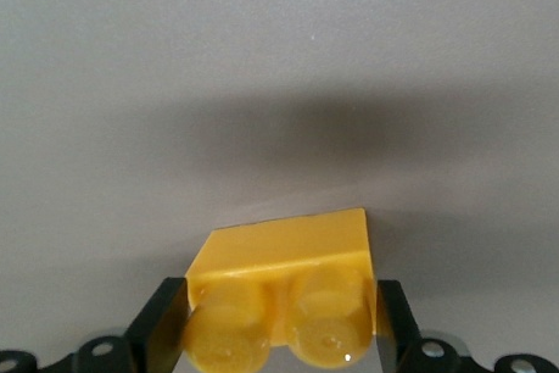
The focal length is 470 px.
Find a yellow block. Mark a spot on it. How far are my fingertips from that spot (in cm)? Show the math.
Where the fingertips would meet: pixel (282, 300), depth ≈ 16.4 cm
Yellow block: pixel (279, 282), depth ≈ 15.3 cm
Ahead = object depth - fingertip depth = 15.3 - 16.4 = -1.1 cm
Right of the fingertips ≈ 0.0 cm
Down from the fingertips ≈ -1.0 cm
Distance = √(ahead² + right² + down²) = √((-1.1)² + 0.0² + (-1.0)²) = 1.5 cm
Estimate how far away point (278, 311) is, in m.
0.152
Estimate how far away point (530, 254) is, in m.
0.187
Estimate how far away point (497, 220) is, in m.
0.185
